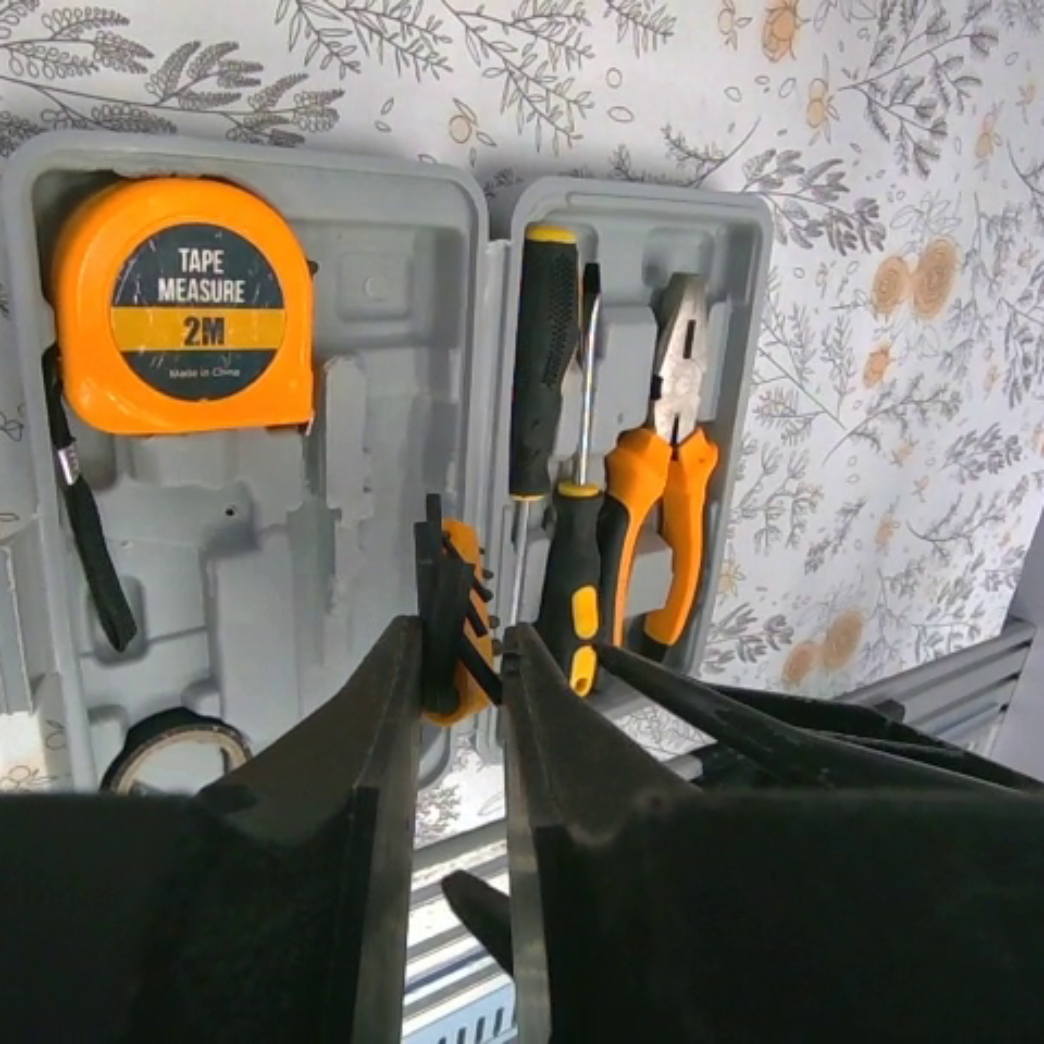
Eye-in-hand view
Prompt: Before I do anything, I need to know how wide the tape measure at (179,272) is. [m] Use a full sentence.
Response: The real-world width of the tape measure at (179,272) is close to 0.06 m.

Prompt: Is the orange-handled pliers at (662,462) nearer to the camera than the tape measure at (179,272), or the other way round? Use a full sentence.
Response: Comparing the tape measure at (179,272) with the orange-handled pliers at (662,462), the nearer to the camera is the tape measure.

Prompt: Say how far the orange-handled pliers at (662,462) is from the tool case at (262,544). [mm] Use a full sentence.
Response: The vector from the orange-handled pliers at (662,462) to the tool case at (262,544) has a length of 148 mm.

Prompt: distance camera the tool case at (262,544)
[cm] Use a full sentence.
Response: From where the picture was taken, the tool case at (262,544) is about 23 cm away.

